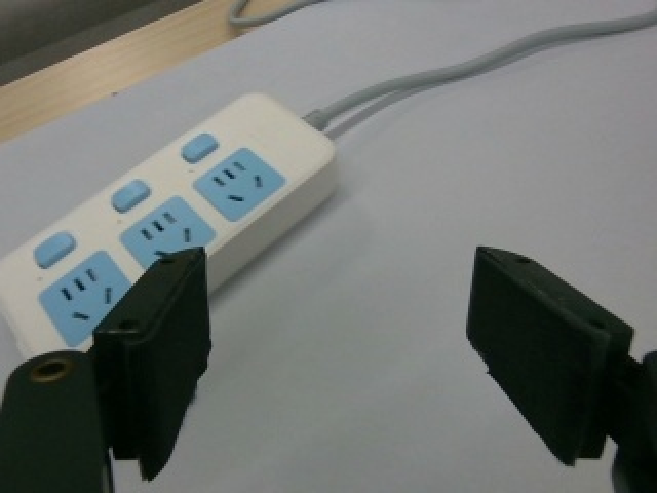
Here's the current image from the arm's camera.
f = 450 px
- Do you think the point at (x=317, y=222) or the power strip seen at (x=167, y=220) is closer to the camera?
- the power strip seen at (x=167, y=220)
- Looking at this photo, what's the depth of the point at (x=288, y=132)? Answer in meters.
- 0.228 m
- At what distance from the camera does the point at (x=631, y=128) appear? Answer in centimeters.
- 26.5 cm
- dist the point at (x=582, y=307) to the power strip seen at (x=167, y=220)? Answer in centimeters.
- 17.4 cm
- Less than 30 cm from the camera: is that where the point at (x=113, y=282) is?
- yes
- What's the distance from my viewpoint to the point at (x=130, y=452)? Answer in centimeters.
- 7.0 cm
